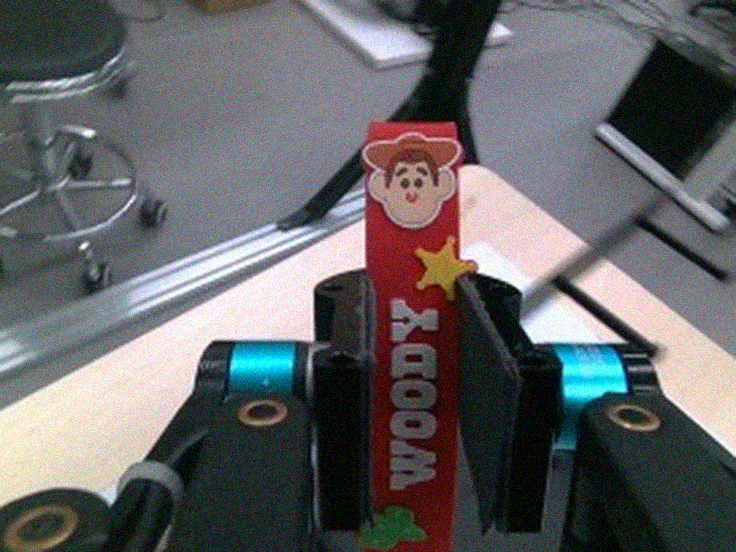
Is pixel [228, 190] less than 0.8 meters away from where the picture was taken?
Nope.

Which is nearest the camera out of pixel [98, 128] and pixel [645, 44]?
pixel [98, 128]

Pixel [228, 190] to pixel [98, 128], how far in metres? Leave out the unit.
0.36

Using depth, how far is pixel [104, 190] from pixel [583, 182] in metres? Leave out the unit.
1.37

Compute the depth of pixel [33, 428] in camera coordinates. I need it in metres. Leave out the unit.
0.33

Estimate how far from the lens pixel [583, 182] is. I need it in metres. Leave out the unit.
1.84

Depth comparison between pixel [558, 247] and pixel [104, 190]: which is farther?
pixel [104, 190]

